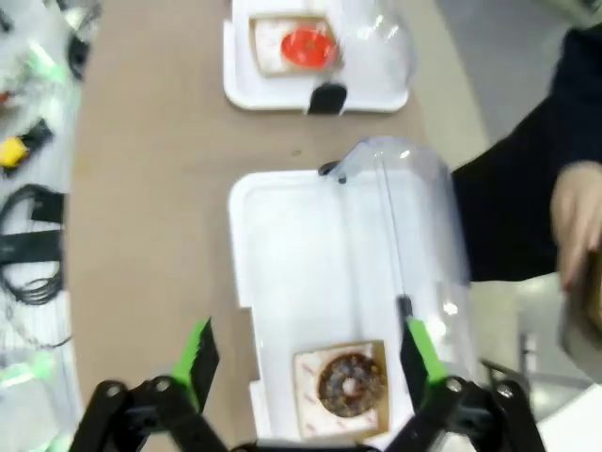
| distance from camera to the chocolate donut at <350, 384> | 42.2 cm |
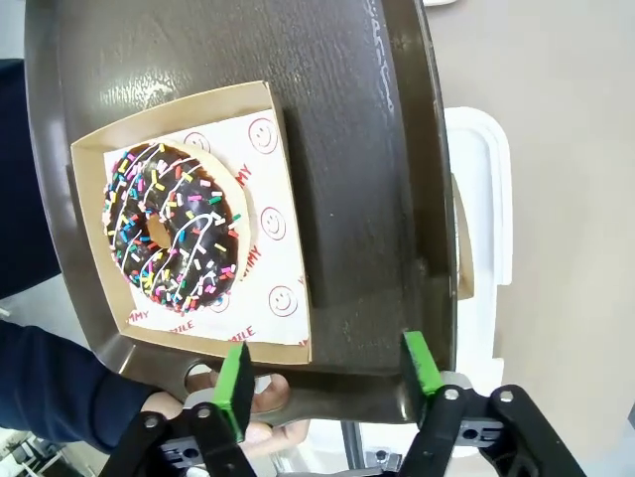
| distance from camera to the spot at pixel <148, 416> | 9.0 cm |
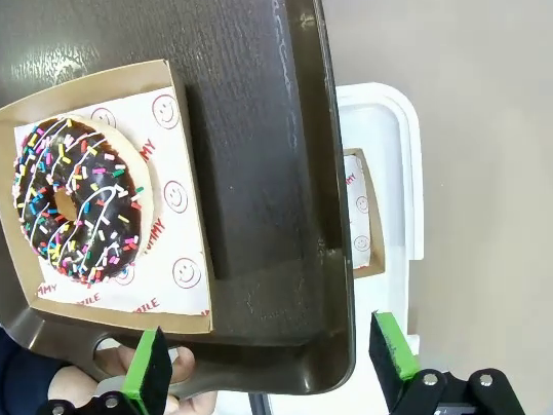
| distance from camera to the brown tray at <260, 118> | 18.6 cm |
